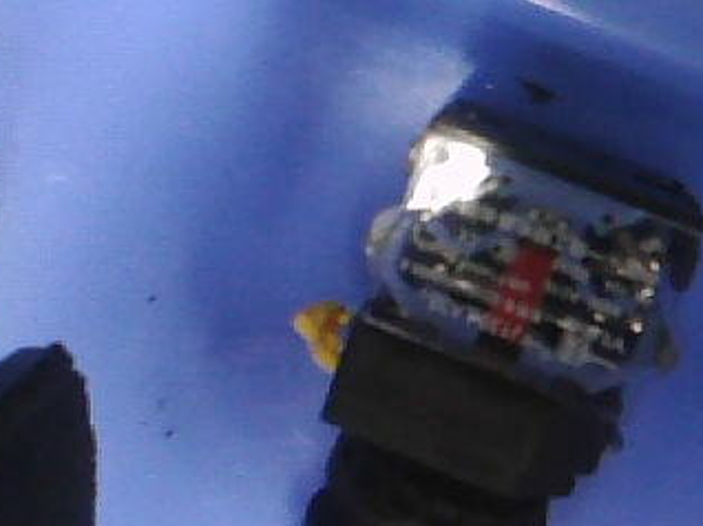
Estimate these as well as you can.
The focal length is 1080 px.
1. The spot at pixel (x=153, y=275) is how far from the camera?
0.165m
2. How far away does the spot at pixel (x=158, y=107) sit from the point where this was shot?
0.158m
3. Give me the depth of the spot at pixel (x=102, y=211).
0.164m
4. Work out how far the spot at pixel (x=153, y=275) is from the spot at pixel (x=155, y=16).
0.038m
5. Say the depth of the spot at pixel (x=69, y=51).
0.159m
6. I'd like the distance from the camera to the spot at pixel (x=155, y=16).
0.155m
